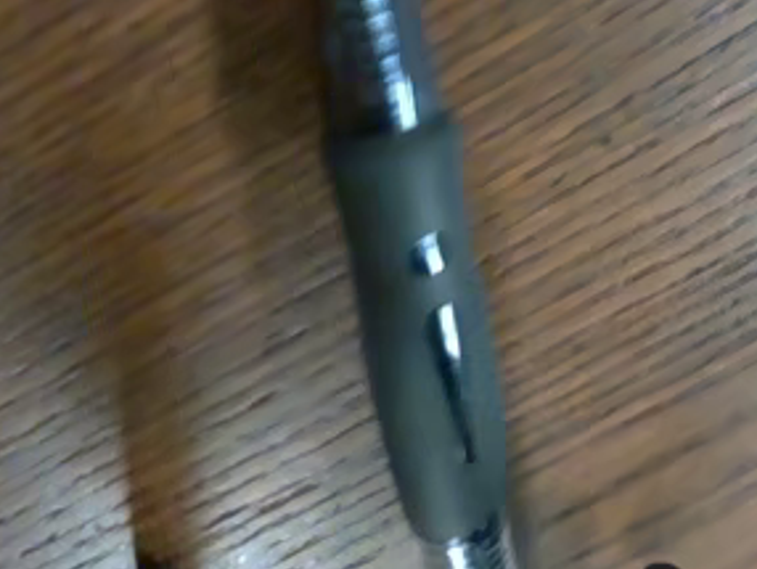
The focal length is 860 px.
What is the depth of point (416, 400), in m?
0.081
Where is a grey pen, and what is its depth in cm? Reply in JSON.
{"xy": [395, 136], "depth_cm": 7.0}
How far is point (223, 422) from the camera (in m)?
0.087
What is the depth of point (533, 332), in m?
0.086
